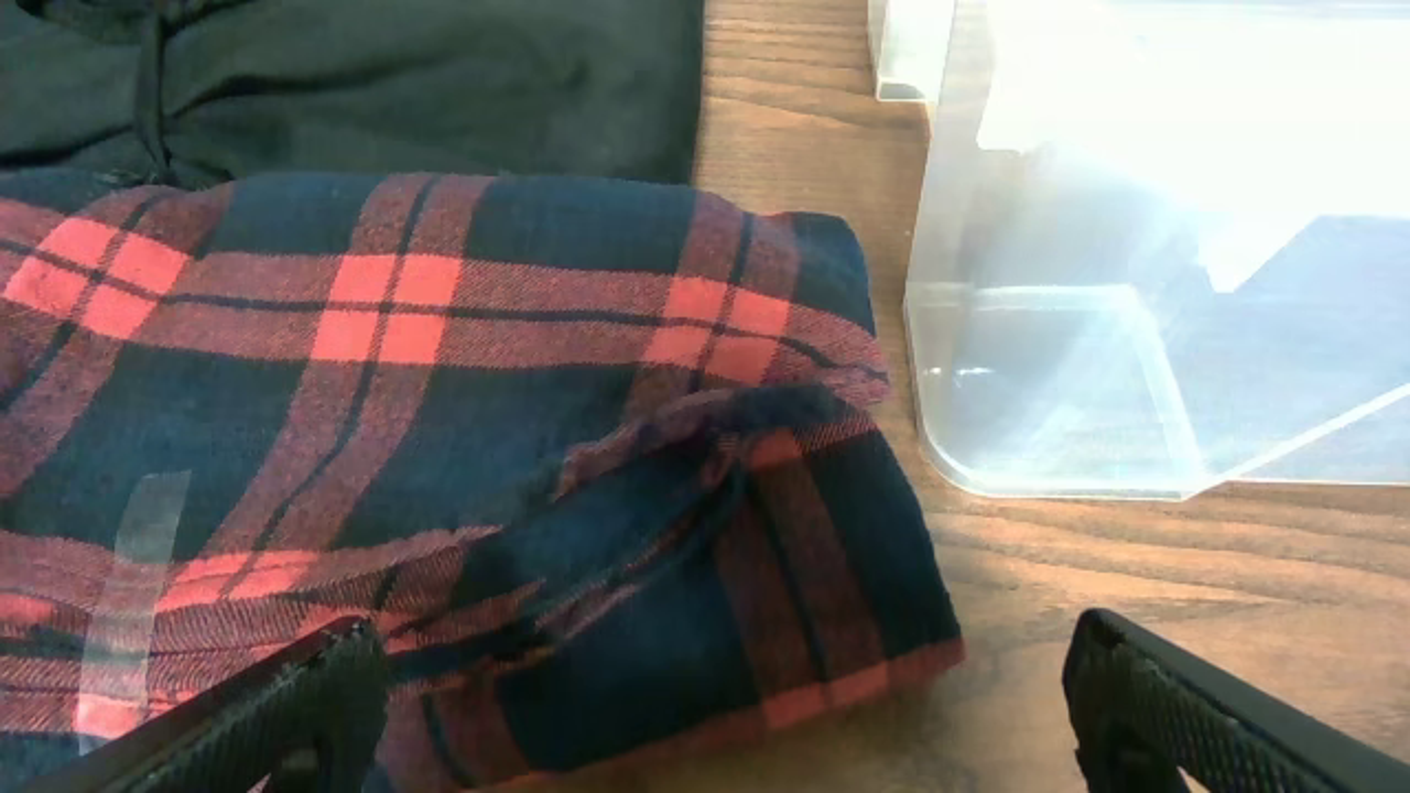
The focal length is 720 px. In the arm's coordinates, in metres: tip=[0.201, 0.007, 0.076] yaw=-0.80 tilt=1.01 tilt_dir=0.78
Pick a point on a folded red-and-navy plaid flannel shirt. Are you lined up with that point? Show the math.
Folded red-and-navy plaid flannel shirt: at (441, 377)
Where the gripper would land if lowered straight down: (706, 723)
Gap right in the picture ≈ -0.063 m
Gap up in the picture ≈ 0.069 m
Picture right, in the arm's axes = (cos(yaw), sin(yaw)) = (cos(-0.80), sin(-0.80)) = (0.697, -0.717)
Picture up, in the arm's axes = (-sin(yaw), cos(yaw)) = (0.717, 0.697)
Move = gap right × picture right + gap up × picture up = -0.063 × (0.697, -0.717) + 0.069 × (0.717, 0.697) = (0.006, 0.093) m
Goal = tip + move = (0.201, 0.007) + (0.006, 0.093) = (0.207, 0.100) m
Distance to move = √(0.006² + 0.093²) = 0.093 m
Lined up (within 0.02 m)? 0.093 ≥ 0.02, so no
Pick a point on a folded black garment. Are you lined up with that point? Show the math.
Folded black garment: at (397, 80)
Where the gripper would land if lowered straight down: (706, 723)
Gap right in the picture ≈ -0.104 m
Gap up in the picture ≈ 0.189 m
Picture right, in the arm's axes = (cos(yaw), sin(yaw)) = (cos(-0.80), sin(-0.80)) = (0.697, -0.717)
Picture up, in the arm's axes = (-sin(yaw), cos(yaw)) = (0.717, 0.697)
Move = gap right × picture right + gap up × picture up = -0.104 × (0.697, -0.717) + 0.189 × (0.717, 0.697) = (0.063, 0.206) m
Goal = tip + move = (0.201, 0.007) + (0.063, 0.206) = (0.264, 0.213) m
Distance to move = √(0.063² + 0.206²) = 0.215 m
Lined up (within 0.02 m)? 0.215 ≥ 0.02, so no
